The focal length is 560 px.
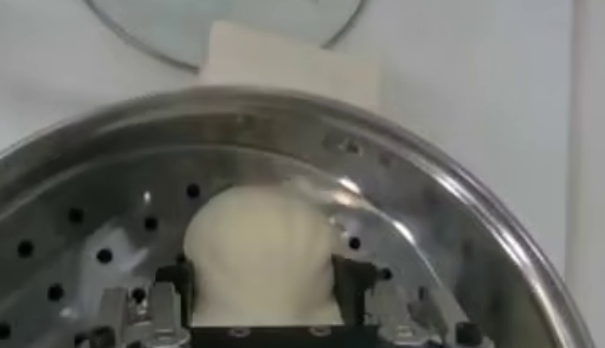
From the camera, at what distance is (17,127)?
0.370 metres

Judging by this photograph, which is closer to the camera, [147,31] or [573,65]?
[147,31]

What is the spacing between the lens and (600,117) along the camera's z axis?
551 millimetres

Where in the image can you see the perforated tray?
(2, 318)

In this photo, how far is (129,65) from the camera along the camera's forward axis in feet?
1.328

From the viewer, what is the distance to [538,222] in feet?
1.709

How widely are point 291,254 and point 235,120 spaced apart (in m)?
0.064

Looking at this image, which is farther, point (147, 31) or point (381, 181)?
point (147, 31)

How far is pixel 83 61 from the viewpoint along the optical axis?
39.3 cm

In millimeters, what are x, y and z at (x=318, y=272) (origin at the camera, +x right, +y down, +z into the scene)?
(6, 40, 233)

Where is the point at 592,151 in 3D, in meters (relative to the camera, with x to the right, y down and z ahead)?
(0.268, -0.022, 0.548)

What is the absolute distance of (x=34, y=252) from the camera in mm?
238

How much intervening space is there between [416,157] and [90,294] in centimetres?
16.3

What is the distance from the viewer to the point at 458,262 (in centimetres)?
27.1

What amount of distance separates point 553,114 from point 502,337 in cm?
34.1

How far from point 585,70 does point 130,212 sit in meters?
0.495

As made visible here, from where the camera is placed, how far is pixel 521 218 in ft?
1.689

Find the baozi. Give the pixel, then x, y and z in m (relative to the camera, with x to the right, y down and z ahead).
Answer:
(262, 249), at (-0.017, 0.030, 0.228)

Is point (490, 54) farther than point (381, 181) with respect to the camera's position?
Yes
